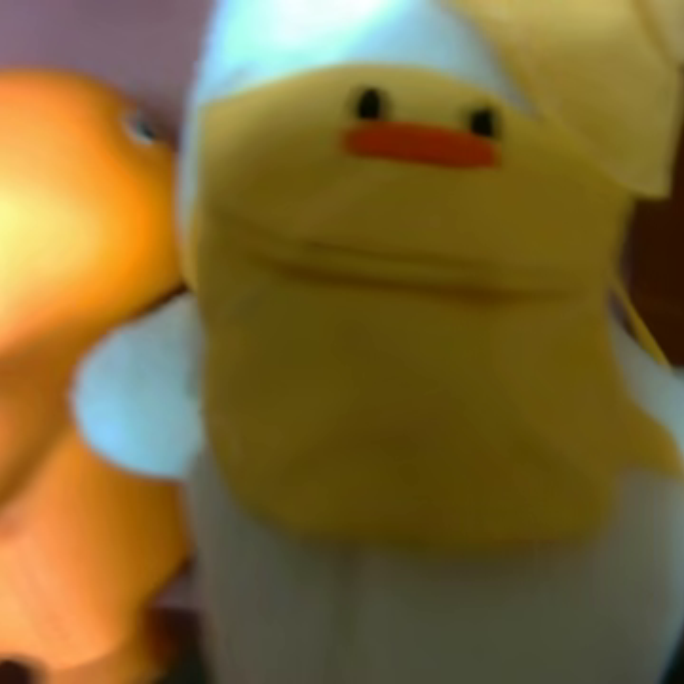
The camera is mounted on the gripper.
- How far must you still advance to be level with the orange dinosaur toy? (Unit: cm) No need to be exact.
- 5 cm
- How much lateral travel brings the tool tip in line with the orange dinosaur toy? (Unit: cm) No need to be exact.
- left 8 cm
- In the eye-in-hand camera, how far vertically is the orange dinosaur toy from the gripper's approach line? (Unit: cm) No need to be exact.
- up 5 cm
